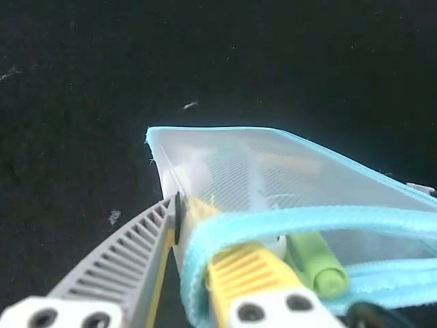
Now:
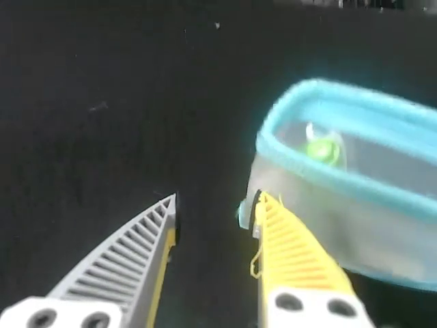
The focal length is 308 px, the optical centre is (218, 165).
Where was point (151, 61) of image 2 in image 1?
[54, 22]
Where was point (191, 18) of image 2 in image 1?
out of view
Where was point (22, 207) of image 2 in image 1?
out of view
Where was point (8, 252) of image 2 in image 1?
out of view
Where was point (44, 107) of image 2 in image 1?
out of view
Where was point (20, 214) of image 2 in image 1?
out of view
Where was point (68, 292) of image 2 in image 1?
on the gripper
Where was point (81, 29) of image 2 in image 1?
out of view
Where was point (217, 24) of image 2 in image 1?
out of view
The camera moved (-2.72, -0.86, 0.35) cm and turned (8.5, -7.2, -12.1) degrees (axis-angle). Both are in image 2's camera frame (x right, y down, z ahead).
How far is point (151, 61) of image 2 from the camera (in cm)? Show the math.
Match in image 1: (54, 22)
Lens distortion: small
Without the rotation = (54, 22) rotated by (-8.5, 7.2, 12.1) degrees = (133, 56)
Disparity in x = 133 - 151 = -18 px
Pixels from centre = 133 - 218 = -85 px
Depth = (focal length * move right - pixels from centre * move ahead) / disparity = (308 * (-2.72) - (-85) * 0.35) / (-18) = (-837.76 - (-29.75)) / (-18) = -808.01 / (-18) = 44.9 cm
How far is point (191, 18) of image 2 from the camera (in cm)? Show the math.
Match in image 1: out of view, so can't triangulate
Estimated depth ~ 48.7 cm
